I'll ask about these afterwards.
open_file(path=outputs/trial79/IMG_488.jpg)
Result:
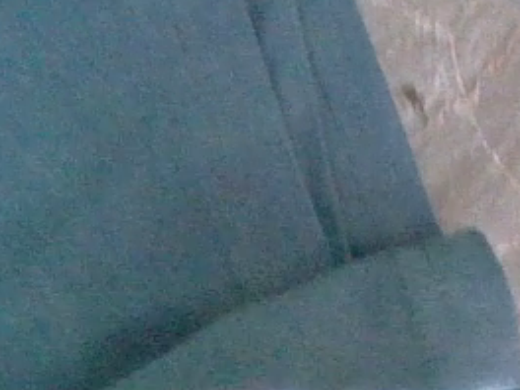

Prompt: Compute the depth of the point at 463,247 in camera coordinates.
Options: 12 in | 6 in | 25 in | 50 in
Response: 6 in

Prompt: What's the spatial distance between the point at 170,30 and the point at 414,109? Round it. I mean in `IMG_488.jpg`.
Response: 2 in

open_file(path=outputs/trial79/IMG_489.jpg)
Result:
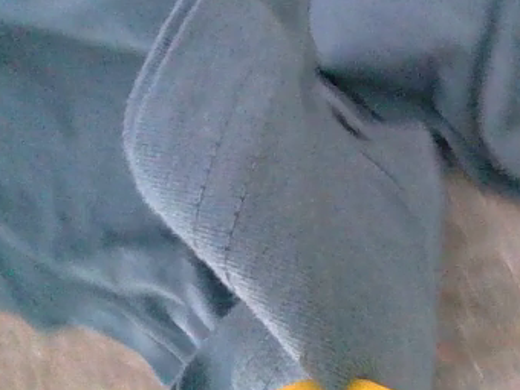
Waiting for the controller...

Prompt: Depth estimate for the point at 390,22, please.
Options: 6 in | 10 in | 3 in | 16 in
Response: 10 in

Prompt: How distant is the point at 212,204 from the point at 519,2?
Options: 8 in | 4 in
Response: 8 in

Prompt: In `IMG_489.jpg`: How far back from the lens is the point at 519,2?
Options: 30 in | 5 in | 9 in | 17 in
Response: 9 in

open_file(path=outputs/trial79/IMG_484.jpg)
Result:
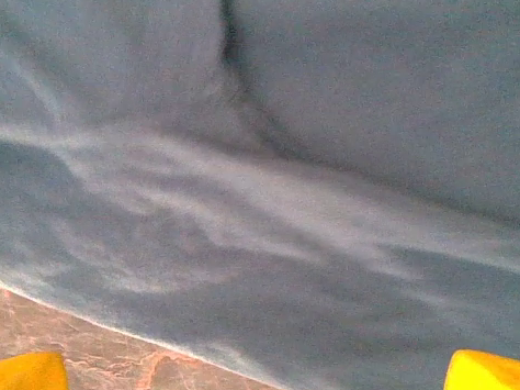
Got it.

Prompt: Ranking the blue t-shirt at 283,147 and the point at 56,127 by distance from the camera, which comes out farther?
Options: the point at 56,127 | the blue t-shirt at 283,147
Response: the point at 56,127

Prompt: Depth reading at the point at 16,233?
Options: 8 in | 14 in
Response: 8 in

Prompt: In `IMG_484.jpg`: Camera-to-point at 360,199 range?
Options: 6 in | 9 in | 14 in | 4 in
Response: 6 in

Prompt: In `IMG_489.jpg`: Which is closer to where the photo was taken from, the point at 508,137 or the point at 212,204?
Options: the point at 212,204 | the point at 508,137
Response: the point at 212,204

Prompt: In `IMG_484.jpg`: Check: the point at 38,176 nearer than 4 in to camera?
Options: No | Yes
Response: No

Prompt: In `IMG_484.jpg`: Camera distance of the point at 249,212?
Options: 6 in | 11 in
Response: 6 in

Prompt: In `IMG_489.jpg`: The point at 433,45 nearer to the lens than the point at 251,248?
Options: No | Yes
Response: No

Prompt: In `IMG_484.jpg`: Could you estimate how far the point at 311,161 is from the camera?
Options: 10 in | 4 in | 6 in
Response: 6 in

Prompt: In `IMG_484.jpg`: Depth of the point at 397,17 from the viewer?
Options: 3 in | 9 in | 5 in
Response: 5 in

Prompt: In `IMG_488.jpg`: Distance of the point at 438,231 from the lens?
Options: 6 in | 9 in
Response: 6 in

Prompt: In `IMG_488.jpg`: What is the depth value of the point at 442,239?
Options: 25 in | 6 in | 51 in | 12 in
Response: 6 in

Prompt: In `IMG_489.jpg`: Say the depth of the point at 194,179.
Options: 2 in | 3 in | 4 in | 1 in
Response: 4 in

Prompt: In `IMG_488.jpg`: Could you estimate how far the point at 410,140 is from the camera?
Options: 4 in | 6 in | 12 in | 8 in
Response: 6 in

